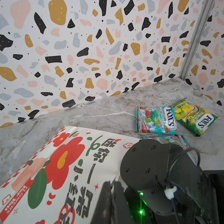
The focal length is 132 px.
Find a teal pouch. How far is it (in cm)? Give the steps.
Pixel: (156, 120)
Opposite edges: (136, 119), (175, 120)
Size in pixels = √((175 - 136)² + (120 - 119)²) = 39 px
Physical size ≈ 14.2 cm
Distance = focal length × physical size / size in pixels = 132 × 14.2 / 39 = 48.1 cm
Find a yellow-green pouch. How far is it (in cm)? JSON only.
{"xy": [193, 116], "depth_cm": 51.0}
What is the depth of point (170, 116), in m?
0.49
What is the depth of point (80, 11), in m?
0.42
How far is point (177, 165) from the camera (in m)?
0.12
